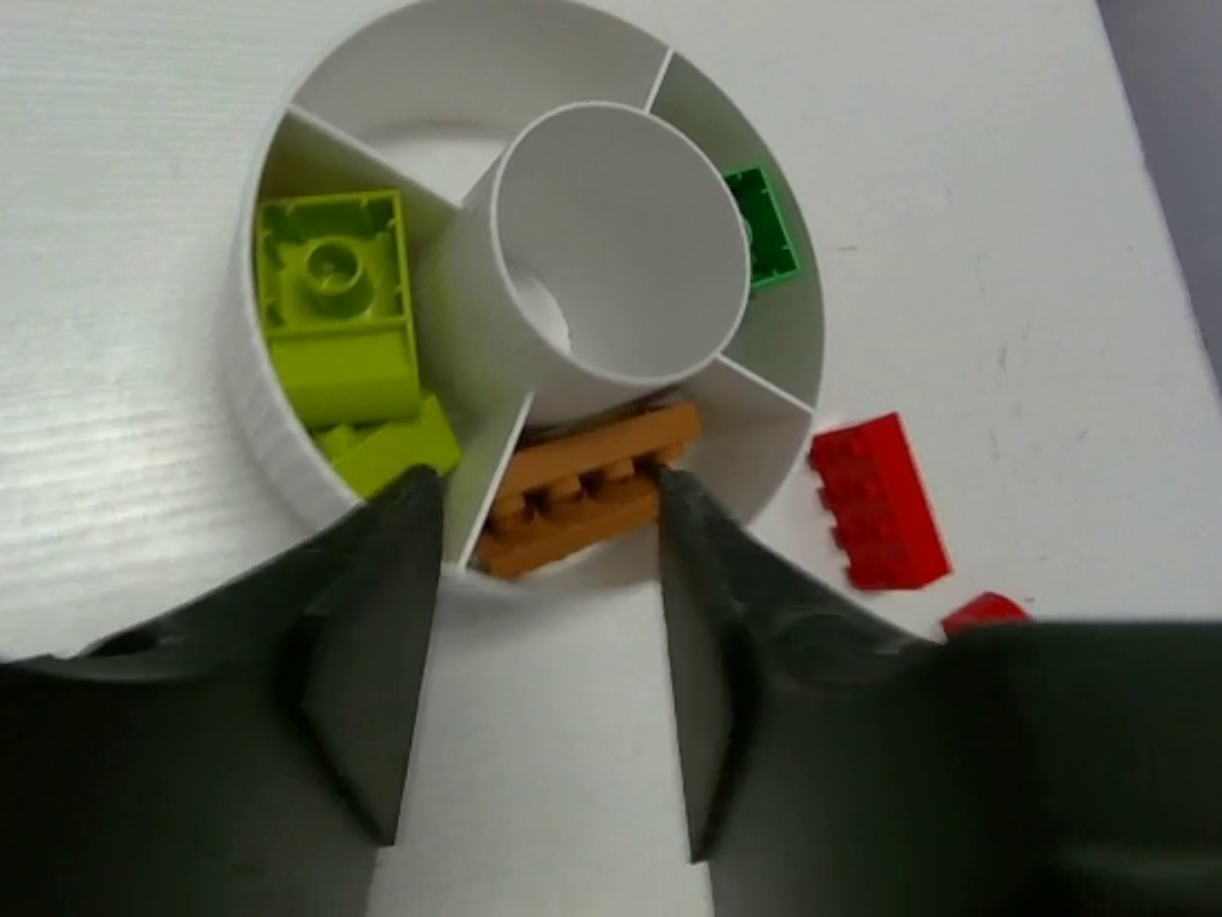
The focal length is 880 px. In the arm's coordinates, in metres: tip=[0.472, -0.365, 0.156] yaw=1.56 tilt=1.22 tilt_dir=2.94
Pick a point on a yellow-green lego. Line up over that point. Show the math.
Yellow-green lego: pixel (332, 254)
Going straight down, the gripper lands at: (473, 517)
Offset right in the picture ≈ -0.032 m
Offset up in the picture ≈ 0.058 m
Picture right, in the arm's axes = (cos(yaw), sin(yaw)) = (cos(1.56), sin(1.56)) = (0.011, 1.000)
Picture up, in the arm's axes = (-sin(yaw), cos(yaw)) = (-1.000, 0.011)
Move = offset right × picture right + offset up × picture up = -0.032 × (0.011, 1.000) + 0.058 × (-1.000, 0.011) = (-0.058, -0.031) m
Target = tip + move = (0.472, -0.365) + (-0.058, -0.031) = (0.414, -0.396) m
Distance to move = √((-0.058)² + (-0.031)²) = 0.066 m
Already lined up (within 0.02 m)? 0.066 ≥ 0.02, so no
